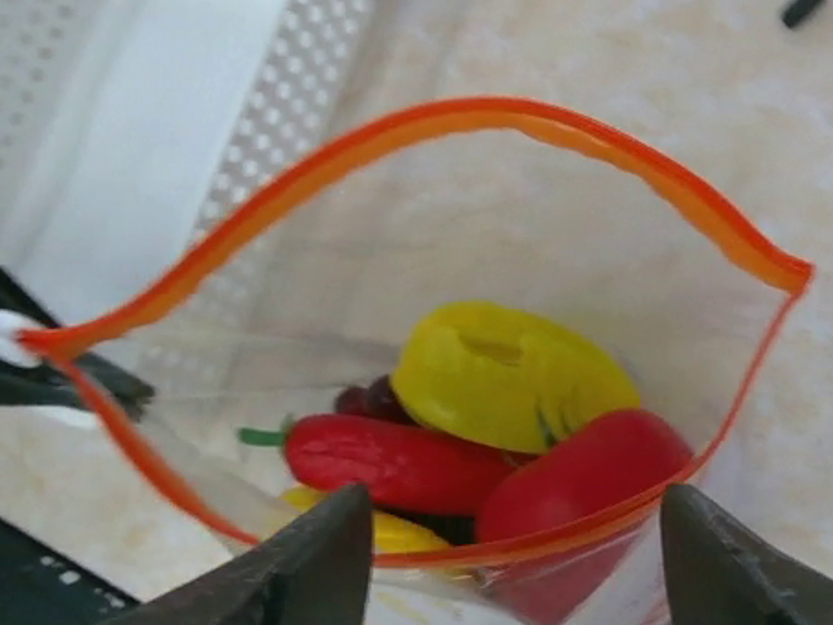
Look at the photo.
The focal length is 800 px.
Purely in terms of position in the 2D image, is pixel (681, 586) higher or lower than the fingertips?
Pixel (681, 586) is lower in the 2D image.
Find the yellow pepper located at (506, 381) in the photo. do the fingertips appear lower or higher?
In the photo, the fingertips appear lower than the yellow pepper located at (506, 381).
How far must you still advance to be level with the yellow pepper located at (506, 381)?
Roughly 0.107 m ahead of the tips.
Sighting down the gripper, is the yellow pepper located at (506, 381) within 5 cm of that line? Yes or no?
no
